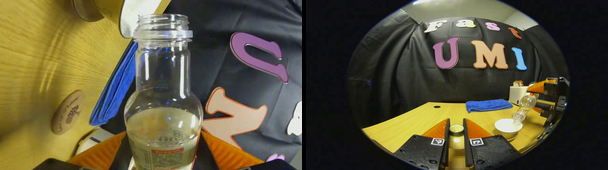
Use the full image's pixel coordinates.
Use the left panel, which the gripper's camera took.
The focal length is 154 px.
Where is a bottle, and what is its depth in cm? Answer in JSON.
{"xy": [164, 115], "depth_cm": 9.3}
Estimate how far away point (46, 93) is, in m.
0.143
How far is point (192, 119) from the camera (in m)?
0.097
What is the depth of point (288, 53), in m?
0.684
